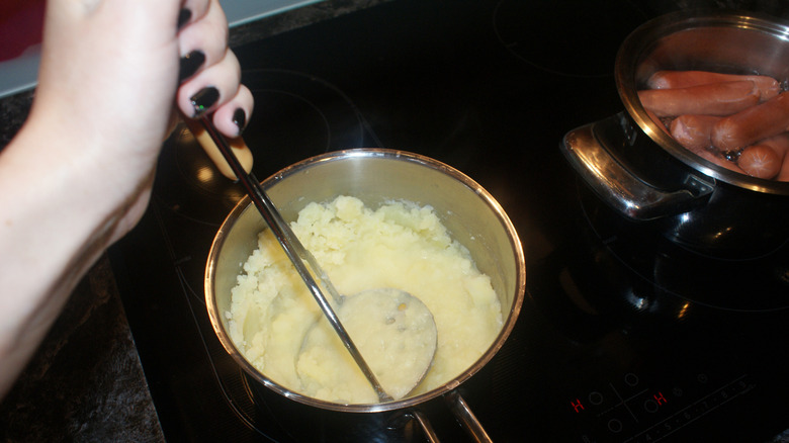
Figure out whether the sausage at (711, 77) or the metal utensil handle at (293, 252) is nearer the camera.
Between the metal utensil handle at (293, 252) and the sausage at (711, 77), the one closer to the camera is the metal utensil handle.
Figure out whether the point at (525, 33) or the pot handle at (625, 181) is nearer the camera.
Between the pot handle at (625, 181) and the point at (525, 33), the one closer to the camera is the pot handle at (625, 181).
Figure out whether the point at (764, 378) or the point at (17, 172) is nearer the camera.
Between the point at (17, 172) and the point at (764, 378), the one closer to the camera is the point at (17, 172).
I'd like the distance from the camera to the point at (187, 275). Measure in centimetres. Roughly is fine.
The z-distance from the camera to the point at (187, 275) is 43 cm.
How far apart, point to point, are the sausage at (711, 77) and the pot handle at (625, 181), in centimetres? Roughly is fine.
Measured point to point, the sausage at (711, 77) and the pot handle at (625, 181) are 14 cm apart.
